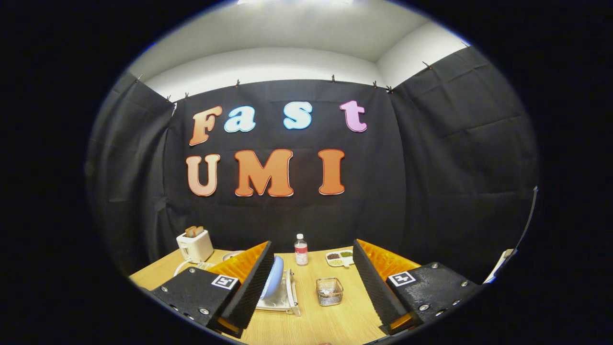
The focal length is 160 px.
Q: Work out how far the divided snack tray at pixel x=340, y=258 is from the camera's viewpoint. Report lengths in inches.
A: 25.9 inches
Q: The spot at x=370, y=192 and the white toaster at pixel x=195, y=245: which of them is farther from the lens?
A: the spot at x=370, y=192
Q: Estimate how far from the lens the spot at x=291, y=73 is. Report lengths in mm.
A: 1029 millimeters
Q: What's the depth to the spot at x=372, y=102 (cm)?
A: 101.9 centimeters
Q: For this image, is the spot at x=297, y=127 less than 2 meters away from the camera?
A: yes
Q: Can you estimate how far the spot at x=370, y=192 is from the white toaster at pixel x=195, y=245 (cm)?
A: 103.1 centimeters
